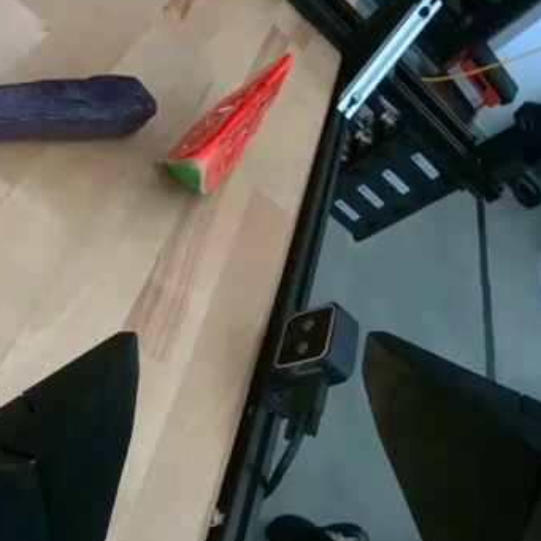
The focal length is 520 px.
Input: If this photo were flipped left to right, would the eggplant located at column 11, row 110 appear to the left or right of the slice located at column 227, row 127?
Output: right
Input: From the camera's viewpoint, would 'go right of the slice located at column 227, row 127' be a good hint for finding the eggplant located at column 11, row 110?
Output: no
